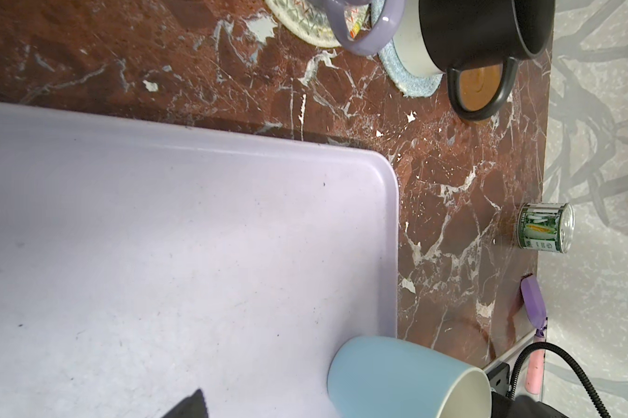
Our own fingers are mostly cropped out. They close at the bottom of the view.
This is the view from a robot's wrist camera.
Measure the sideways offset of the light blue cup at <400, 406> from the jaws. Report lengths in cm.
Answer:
right by 3 cm
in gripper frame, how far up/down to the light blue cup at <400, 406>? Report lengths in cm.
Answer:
down by 9 cm
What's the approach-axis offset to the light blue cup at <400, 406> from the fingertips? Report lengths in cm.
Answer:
7 cm
